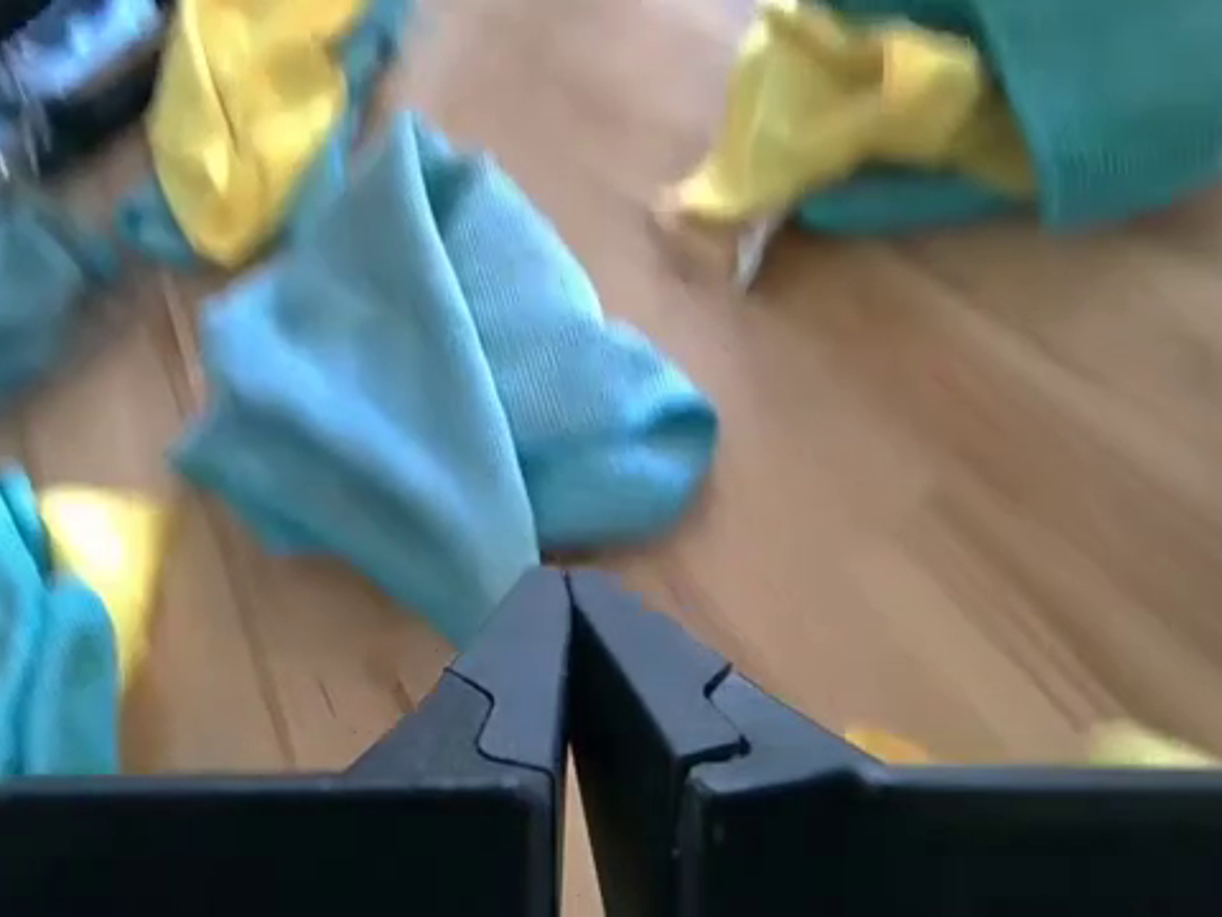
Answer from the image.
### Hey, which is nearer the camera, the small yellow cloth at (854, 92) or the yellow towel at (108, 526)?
Going with the small yellow cloth.

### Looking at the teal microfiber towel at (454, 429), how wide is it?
About 5.5 inches, judging by the image.

